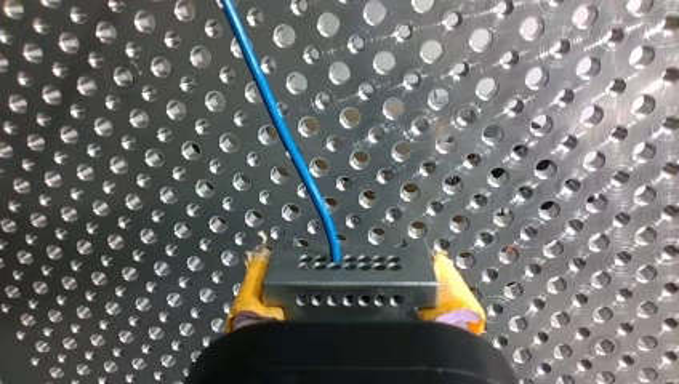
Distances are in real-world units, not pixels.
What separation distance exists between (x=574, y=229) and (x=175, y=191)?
194mm

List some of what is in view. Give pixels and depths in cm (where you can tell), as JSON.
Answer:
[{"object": "blue cable", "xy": [285, 136]}, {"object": "grey connector", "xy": [349, 277], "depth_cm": 11.4}]

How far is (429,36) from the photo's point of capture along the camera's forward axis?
201 mm

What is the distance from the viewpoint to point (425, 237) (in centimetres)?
23.6

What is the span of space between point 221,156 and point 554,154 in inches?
6.04

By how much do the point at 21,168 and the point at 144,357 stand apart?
0.127m

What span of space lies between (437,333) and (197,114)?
18.0 centimetres

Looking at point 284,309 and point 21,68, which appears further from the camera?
point 21,68

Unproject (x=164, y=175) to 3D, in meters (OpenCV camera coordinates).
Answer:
(-0.089, -0.015, 0.242)

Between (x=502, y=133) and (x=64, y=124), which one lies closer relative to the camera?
(x=502, y=133)

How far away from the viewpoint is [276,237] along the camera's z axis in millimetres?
248

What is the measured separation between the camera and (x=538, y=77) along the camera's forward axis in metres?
0.201

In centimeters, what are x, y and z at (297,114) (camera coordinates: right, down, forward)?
(-2.0, -4.2, 22.1)

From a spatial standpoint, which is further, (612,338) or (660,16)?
(612,338)

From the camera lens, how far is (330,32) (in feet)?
0.675

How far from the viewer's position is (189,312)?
274 millimetres

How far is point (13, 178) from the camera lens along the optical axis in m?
0.256

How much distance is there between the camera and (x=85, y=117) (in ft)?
0.776
